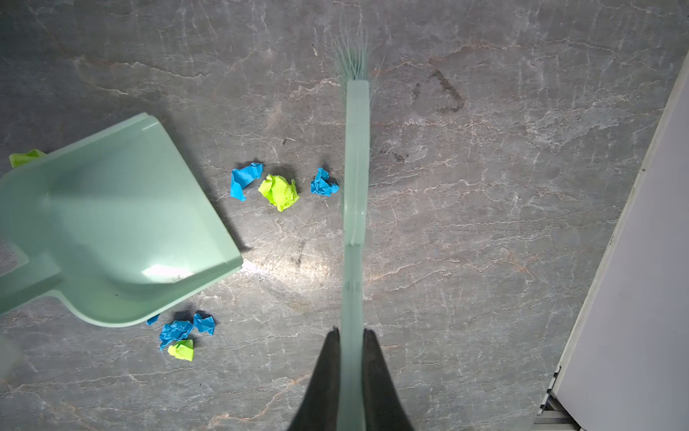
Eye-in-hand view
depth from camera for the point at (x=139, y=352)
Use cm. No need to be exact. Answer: About 27 cm
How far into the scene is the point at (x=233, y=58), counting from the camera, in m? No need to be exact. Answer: About 0.20 m
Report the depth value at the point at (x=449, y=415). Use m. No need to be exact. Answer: About 0.34 m
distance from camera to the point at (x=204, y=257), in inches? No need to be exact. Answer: About 10 in
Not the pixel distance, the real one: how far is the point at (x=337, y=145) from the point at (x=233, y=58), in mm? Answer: About 109 mm
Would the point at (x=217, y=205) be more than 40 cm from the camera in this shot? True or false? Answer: False
